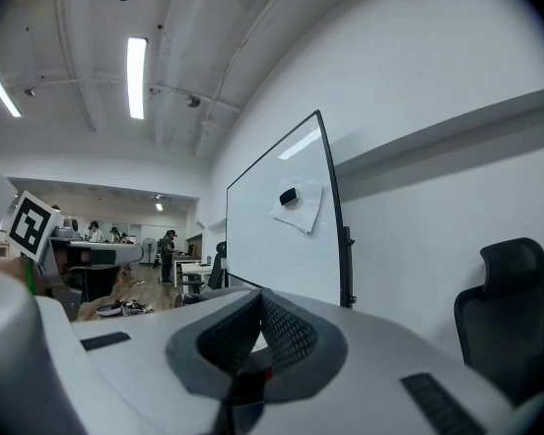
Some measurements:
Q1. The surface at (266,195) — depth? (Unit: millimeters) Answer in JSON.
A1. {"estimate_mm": 910}

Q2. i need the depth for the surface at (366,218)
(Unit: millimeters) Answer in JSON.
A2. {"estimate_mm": 701}

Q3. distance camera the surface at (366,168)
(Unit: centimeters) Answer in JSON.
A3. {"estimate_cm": 70.7}

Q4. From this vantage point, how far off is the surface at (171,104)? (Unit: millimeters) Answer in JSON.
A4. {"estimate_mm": 1671}

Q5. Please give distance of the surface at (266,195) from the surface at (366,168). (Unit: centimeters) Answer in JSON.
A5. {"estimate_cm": 58.8}

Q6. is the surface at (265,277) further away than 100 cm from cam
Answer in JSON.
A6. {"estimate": false}

